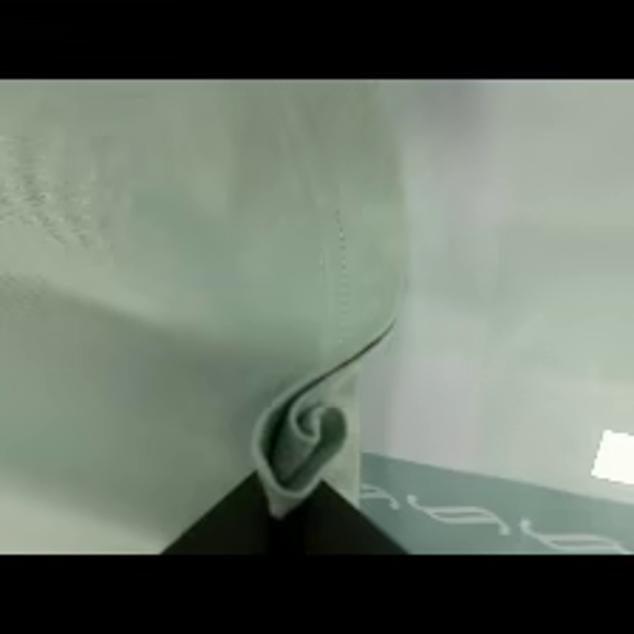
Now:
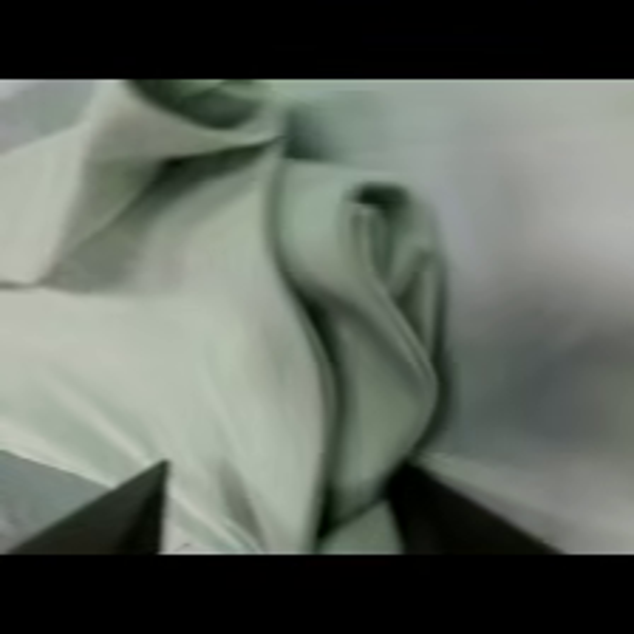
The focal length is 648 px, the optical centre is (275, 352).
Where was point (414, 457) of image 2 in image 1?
moved
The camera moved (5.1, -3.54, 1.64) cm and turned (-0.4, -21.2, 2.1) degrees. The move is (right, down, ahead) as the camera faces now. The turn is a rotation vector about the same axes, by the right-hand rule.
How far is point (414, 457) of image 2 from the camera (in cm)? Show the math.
Same point in image 1: it moved, so can't triangulate
Depth ~ 16.8 cm
